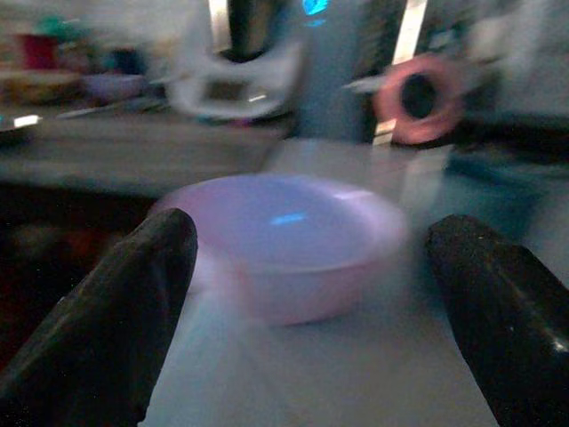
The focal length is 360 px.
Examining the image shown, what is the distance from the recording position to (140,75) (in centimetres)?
108.4

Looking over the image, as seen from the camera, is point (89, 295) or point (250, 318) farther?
point (250, 318)

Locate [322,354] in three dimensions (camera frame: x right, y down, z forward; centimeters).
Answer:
(2.0, 7.8, 19.1)

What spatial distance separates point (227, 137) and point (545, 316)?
2.327 feet

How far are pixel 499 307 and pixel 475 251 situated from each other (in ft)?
0.046

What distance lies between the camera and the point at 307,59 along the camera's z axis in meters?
0.834

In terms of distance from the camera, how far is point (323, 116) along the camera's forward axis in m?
0.924

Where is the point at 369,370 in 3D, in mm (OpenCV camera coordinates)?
(43, 82, 181)

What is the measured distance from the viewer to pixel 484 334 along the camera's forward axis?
0.074 m

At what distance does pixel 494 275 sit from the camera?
0.071 metres

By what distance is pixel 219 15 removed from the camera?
82.5 cm

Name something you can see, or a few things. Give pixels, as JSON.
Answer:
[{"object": "pale lilac bowl", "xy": [293, 245]}]

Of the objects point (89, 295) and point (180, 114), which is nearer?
point (89, 295)

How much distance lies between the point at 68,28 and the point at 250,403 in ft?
3.954

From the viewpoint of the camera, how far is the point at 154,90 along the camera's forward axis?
102.6 cm

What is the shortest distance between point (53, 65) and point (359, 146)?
87.8cm

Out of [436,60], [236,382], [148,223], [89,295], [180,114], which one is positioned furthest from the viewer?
[180,114]

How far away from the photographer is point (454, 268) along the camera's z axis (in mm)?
85
